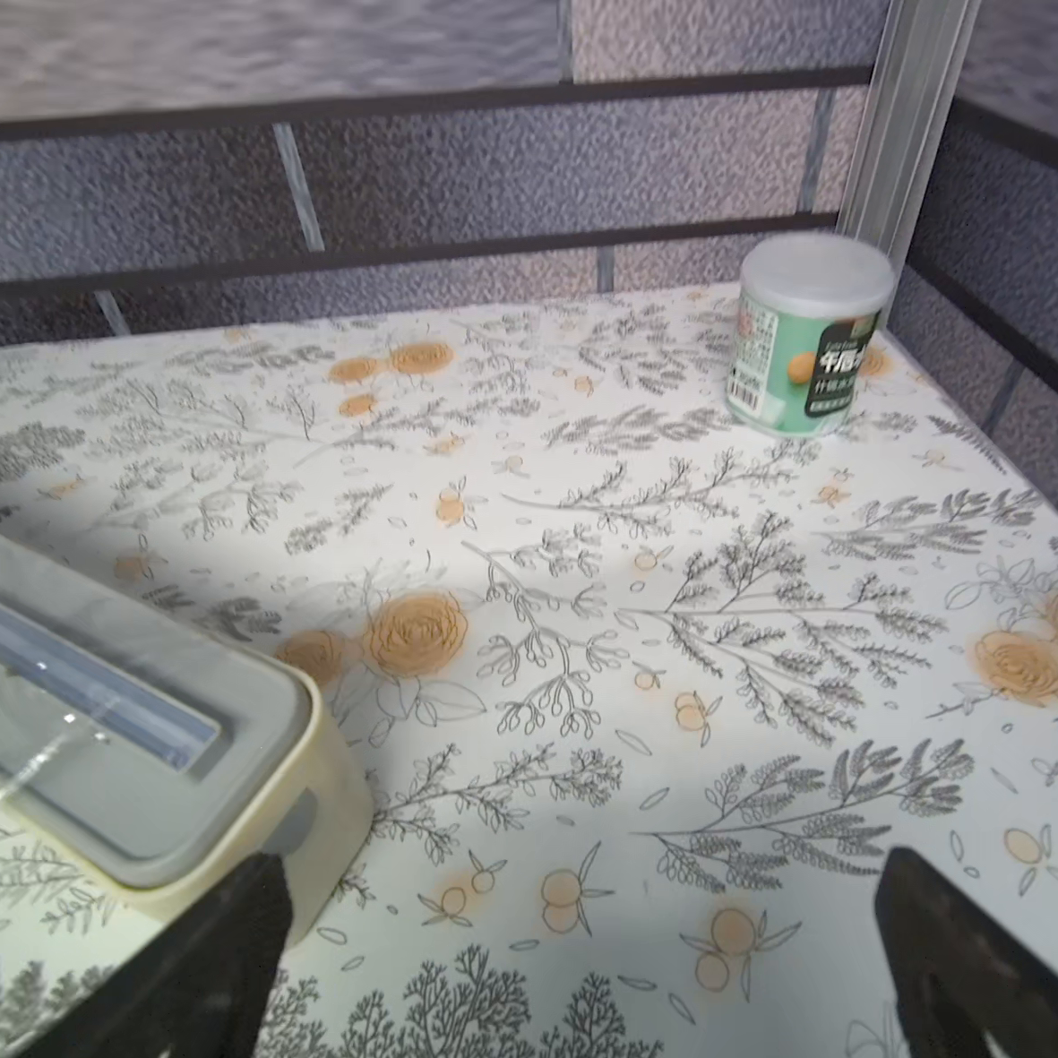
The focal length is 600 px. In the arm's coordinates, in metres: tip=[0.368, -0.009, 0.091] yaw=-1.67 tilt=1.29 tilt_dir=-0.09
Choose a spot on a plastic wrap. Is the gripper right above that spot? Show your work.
Plastic wrap: at (154, 744)
Spot straight below the gripper: (587, 1017)
Offset right in the image ≈ -0.099 m
Offset up in the image ≈ 0.037 m
Image right, in the arm's axes = (cos(yaw), sin(yaw)) = (cos(-1.67), sin(-1.67)) = (-0.099, -0.995)
Image up, in the arm's axes = (-sin(yaw), cos(yaw)) = (0.995, -0.099)
Move = offset right × image right + offset up × image up = -0.099 × (-0.099, -0.995) + 0.037 × (0.995, -0.099) = (0.047, 0.095) m
Goal = tip + move = (0.368, -0.009) + (0.047, 0.095) = (0.415, 0.086) m
Distance to move = √(0.047² + 0.095²) = 0.106 m
Lined up (within 0.02 m)? 0.106 ≥ 0.02, so no
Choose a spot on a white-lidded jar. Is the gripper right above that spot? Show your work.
White-lidded jar: at (817, 281)
Spot straight below the gripper: (587, 1017)
Offset right in the image ≈ 0.107 m
Offset up in the image ≈ 0.237 m
Image right, in the arm's axes = (cos(yaw), sin(yaw)) = (cos(-1.67), sin(-1.67)) = (-0.099, -0.995)
Image up, in the arm's axes = (-sin(yaw), cos(yaw)) = (0.995, -0.099)
Move = offset right × image right + offset up × image up = 0.107 × (-0.099, -0.995) + 0.237 × (0.995, -0.099) = (0.225, -0.130) m
Goal = tip + move = (0.368, -0.009) + (0.225, -0.130) = (0.593, -0.139) m
Distance to move = √(0.225² + (-0.130)²) = 0.260 m
Lined up (within 0.02 m)? 0.260 ≥ 0.02, so no
